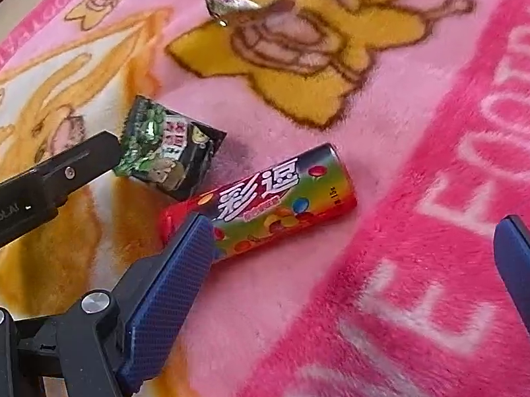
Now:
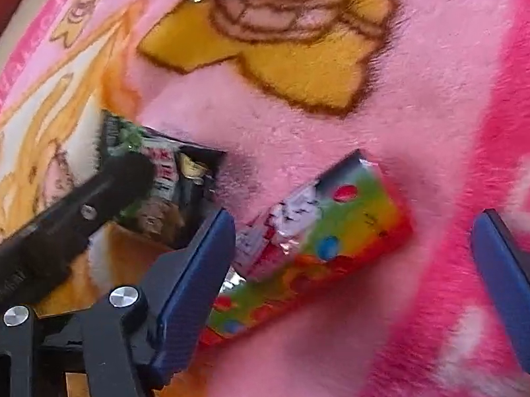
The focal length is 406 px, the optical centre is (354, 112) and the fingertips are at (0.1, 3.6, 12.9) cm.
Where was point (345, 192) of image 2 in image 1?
[317, 170]
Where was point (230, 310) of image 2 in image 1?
[221, 241]
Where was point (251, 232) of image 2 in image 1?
[245, 186]
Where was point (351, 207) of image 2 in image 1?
[320, 181]
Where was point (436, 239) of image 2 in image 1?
[370, 213]
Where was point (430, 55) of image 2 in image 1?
[389, 99]
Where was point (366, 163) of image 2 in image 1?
[335, 153]
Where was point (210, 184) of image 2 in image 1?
[212, 151]
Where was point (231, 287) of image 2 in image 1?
[224, 223]
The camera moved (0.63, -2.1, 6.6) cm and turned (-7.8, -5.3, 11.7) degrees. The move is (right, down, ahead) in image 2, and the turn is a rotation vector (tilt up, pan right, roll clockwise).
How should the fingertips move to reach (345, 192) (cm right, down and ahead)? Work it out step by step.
In image 1: (317, 170)
Lens distortion: small
Corrected for the turn = (317, 170) rotated by (7.8, 5.3, -11.7) degrees = (361, 117)
Disparity in y = 117 - 192 = -75 px
Pixels from centre = 117 - 112 = 5 px
Depth = (focal length * move down - pixels from centre * move ahead) / disparity = (406 * (-2.1) - 5 * 6.6) / (-75) = (-852.6 - 33) / (-75) = -885.6 / (-75) = 11.8 cm
Right of the camera = (x - centre x) * depth / focal length = (345 - 354) * 11.8 / 406 = -0.3 cm
Down from the camera = (y - centre y) * depth / focal length = (192 - 112) * 11.8 / 406 = 2.3 cm
From the fingertips = (right, down, depth) - fingertips = (-0.3, 2.3, 11.8) - (0.1, 3.6, 12.9) = (-0.4, -1.3, -1.1) cm
Would the fingertips close on that exact spot? maybe
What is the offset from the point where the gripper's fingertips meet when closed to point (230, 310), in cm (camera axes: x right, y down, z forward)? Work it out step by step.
In image 1: (221, 241)
Lens distortion: too large to triangulate
Estimated depth ~ 11.1 cm
Right of the camera ~ -3.9 cm
Down from the camera ~ 6.1 cm
From the fingertips = (right, down, depth) - fingertips = (-3.9, 6.1, 11.1) - (0.1, 3.6, 12.9) = (-4.0, 2.5, -1.8) cm
Would the fingertips close on that exact spot? no
